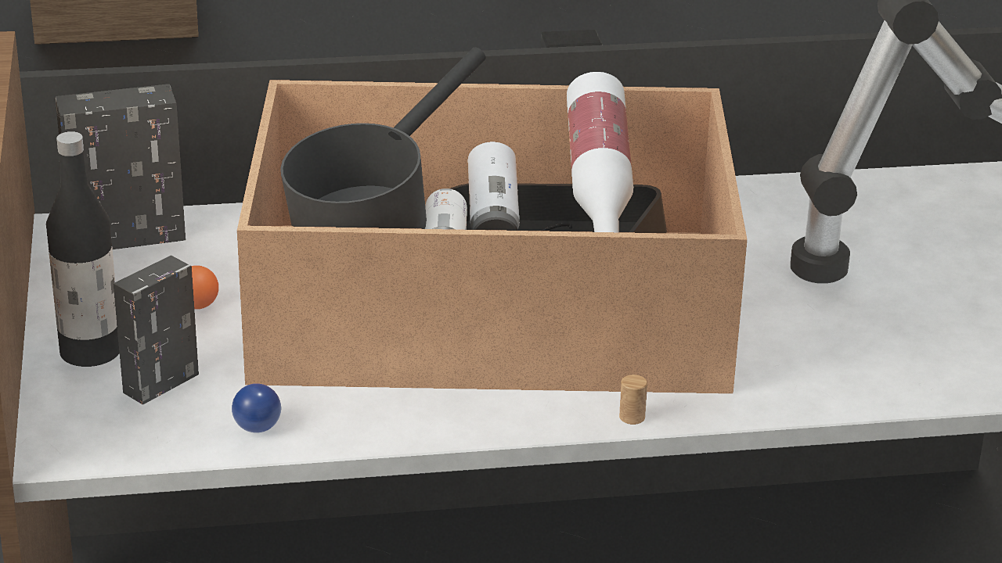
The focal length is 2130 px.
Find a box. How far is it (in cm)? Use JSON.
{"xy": [131, 159], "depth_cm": 282.9}
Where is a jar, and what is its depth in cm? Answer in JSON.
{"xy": [493, 188], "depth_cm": 270.0}
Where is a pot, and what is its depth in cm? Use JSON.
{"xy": [366, 167], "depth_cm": 267.5}
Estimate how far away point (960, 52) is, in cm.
277.4
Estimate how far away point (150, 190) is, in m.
2.86
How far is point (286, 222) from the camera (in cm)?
294.8
